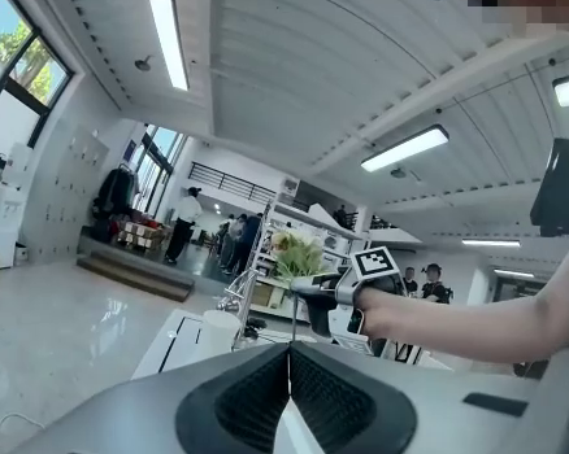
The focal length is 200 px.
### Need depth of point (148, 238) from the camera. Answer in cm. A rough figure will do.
Estimated at 330 cm.

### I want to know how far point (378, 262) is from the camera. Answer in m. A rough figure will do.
Around 0.30 m.

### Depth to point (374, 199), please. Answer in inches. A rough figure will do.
Around 163 in.

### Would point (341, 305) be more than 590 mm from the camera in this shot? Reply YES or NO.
NO

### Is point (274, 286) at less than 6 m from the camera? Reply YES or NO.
YES

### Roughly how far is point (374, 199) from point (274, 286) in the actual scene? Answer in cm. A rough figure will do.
Close to 291 cm.

